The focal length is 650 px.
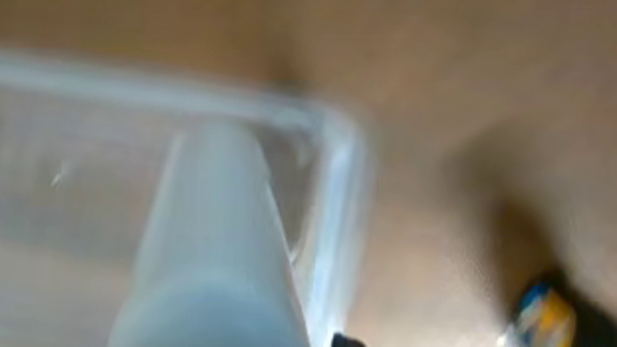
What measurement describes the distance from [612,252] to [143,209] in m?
0.263

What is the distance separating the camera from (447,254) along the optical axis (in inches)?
15.32

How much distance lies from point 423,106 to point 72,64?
7.93 inches

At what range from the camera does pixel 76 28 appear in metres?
0.355

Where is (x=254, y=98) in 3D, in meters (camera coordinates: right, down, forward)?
(-0.031, -0.043, 0.367)

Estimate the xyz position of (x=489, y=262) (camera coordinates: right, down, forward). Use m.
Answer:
(0.099, 0.050, 0.391)

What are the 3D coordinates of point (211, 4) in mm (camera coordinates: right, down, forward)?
(-55, -95, 356)

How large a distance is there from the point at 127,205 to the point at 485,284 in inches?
8.30

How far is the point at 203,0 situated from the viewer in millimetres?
356

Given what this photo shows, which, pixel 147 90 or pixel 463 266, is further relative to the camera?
pixel 463 266

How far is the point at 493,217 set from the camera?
0.386 meters

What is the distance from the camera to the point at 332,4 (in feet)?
1.179

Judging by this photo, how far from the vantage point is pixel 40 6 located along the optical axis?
0.352 meters

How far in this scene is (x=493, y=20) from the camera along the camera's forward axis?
365 millimetres

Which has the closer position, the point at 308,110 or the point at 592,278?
the point at 308,110

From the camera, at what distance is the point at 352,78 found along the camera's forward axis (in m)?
0.367

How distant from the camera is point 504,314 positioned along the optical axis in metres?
0.397

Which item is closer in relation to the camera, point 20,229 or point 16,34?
point 16,34

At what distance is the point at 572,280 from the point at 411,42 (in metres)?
0.161

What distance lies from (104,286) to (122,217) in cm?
4.7
